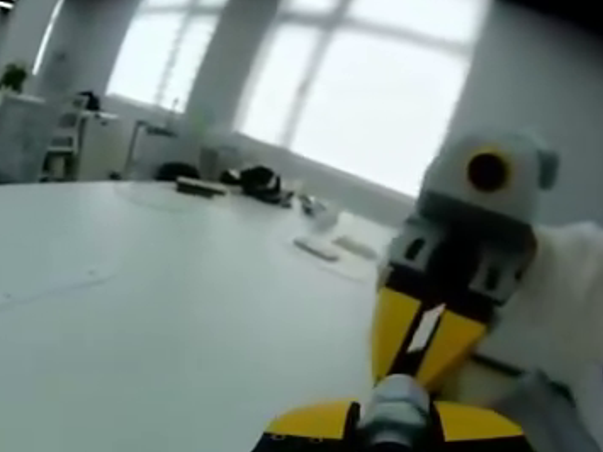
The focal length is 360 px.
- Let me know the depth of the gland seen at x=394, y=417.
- Roughly 8.8 centimetres from the viewpoint.
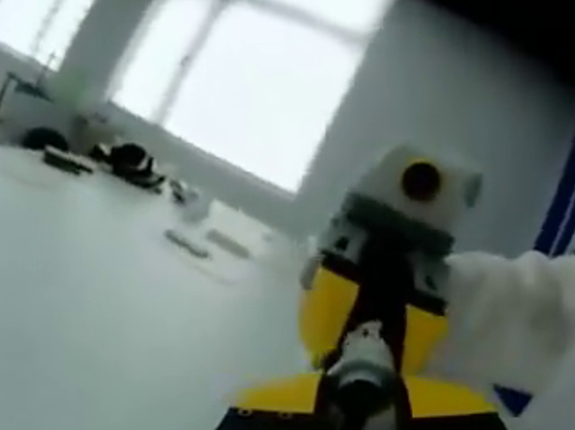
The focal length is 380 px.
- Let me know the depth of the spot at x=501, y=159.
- Roughly 222.5 centimetres from the viewpoint.
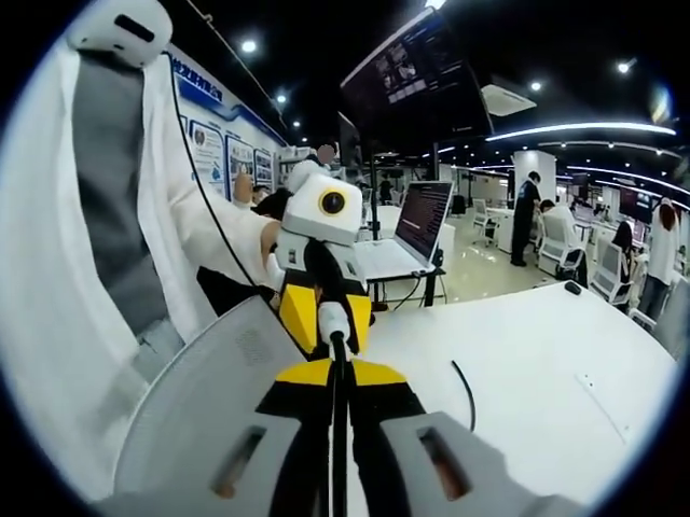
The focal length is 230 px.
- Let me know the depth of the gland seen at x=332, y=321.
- Roughly 14.4 centimetres from the viewpoint.
